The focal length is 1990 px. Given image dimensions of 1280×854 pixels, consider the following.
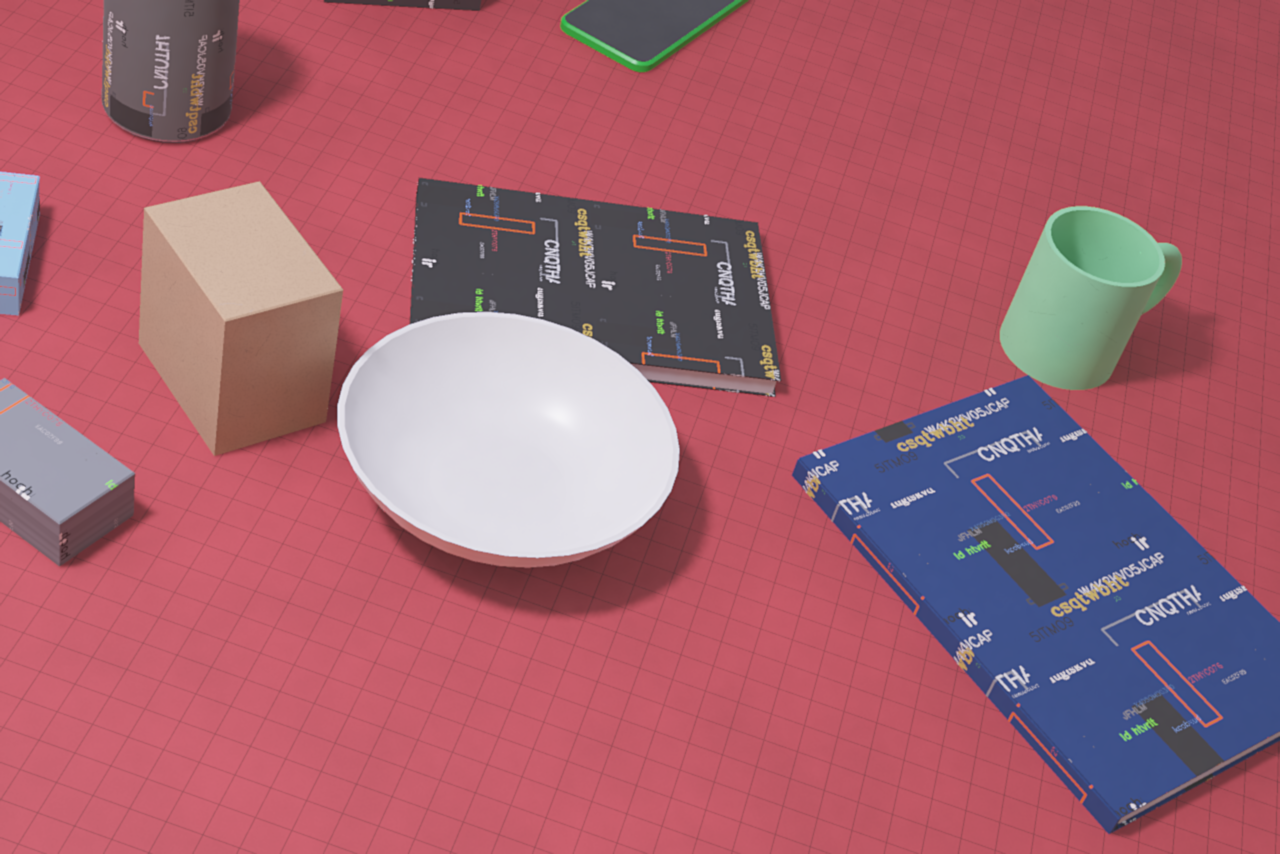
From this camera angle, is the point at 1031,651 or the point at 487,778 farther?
the point at 1031,651

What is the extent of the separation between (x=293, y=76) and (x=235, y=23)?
98mm

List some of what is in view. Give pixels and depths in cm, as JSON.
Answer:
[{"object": "book", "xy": [603, 279], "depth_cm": 111.3}, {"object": "bowl", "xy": [507, 438], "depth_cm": 102.0}]

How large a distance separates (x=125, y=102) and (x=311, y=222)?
0.415ft

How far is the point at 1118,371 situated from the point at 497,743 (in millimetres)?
480

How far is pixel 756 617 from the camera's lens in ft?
3.191

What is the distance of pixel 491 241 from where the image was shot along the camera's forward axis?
1117 mm

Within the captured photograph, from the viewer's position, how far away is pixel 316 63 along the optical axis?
4.024 ft

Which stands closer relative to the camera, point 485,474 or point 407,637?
point 407,637

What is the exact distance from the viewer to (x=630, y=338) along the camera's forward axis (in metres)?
1.082

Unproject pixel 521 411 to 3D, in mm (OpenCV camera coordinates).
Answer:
(-62, -8, 1031)

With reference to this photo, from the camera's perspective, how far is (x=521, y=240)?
1.123 metres

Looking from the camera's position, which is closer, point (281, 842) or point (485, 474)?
point (281, 842)

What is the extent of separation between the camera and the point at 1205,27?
4.887 feet

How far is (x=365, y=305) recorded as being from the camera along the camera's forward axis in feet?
3.533

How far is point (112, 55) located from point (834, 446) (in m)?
0.457

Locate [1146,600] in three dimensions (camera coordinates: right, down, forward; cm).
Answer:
(26.0, 8.9, 101.8)

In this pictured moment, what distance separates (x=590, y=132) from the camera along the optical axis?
1.234 meters
